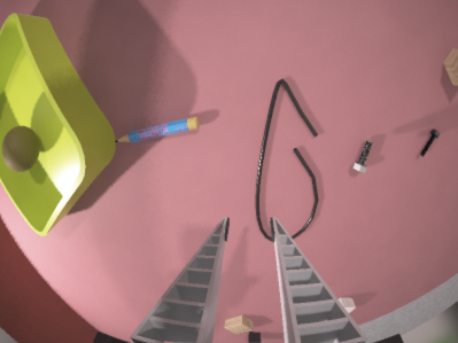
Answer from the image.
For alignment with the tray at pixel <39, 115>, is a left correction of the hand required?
Yes
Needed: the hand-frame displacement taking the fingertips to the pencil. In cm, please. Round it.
Left: 8cm, up: 5cm, forward: 5cm
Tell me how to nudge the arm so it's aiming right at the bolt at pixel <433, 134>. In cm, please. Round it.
Right: 21cm, up: 5cm
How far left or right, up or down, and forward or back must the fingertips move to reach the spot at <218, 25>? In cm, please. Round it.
Left: 3cm, up: 14cm, forward: 6cm
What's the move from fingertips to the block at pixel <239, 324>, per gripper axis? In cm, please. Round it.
Left: 2cm, down: 26cm, forward: 6cm
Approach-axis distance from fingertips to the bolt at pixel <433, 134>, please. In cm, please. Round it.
6cm
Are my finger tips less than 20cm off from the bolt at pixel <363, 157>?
Yes
